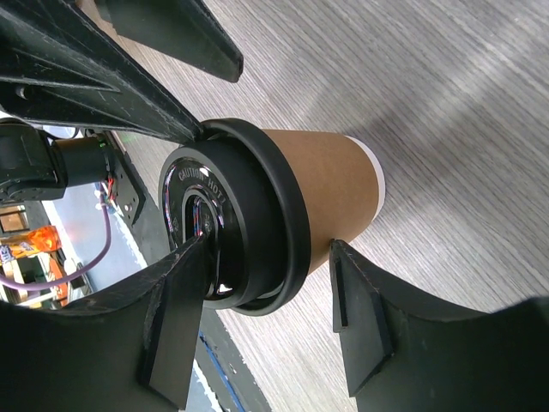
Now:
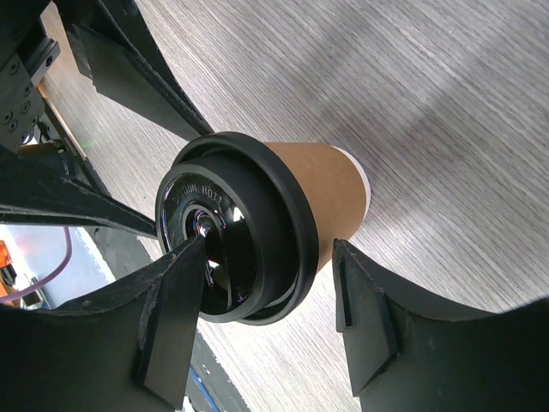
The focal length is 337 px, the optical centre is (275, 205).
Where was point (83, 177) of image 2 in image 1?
[122, 170]
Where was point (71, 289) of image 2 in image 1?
[111, 276]
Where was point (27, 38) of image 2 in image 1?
moved
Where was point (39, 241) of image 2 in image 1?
[83, 229]
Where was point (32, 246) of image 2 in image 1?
[78, 233]
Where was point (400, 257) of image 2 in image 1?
[441, 275]
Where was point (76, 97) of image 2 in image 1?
hidden
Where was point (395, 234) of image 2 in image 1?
[436, 249]
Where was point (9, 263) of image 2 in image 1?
[60, 247]
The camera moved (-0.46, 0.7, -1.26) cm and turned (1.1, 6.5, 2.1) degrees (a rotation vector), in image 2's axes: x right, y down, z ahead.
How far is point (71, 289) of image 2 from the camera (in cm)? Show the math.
Match in image 1: (111, 276)
Lens distortion: small
Without the rotation = (111, 276) rotated by (-1.1, -6.5, -2.1) degrees = (63, 295)
Parallax in x = 63 - 71 = -8 px, too small to triangulate
Depth by eye ~ 58.8 cm
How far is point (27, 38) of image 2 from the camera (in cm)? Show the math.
Match in image 1: it moved, so can't triangulate
Depth by eye ~ 15.3 cm
